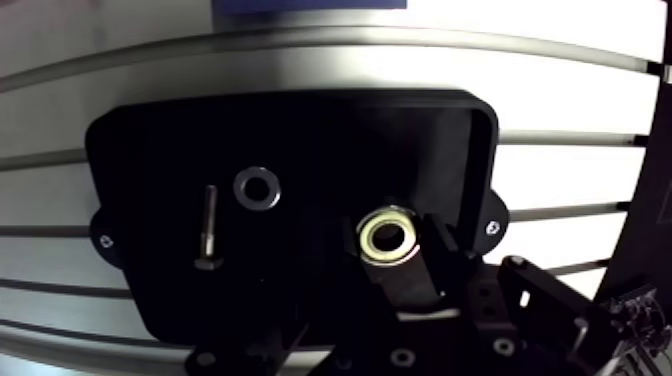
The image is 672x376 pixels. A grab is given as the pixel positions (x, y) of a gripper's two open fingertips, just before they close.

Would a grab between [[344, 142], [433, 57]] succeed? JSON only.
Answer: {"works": false, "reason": "slips"}

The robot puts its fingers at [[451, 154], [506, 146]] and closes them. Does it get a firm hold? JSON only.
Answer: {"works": true}

